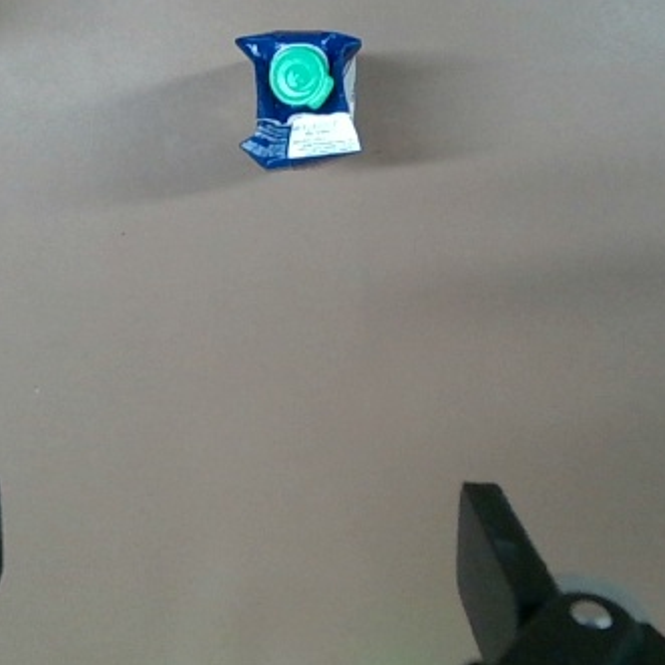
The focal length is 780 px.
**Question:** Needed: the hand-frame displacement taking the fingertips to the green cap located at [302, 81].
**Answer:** To land the fingertips on the green cap located at [302, 81], translate the gripper 0.9 in right, 4.7 in up and 10.2 in forward.

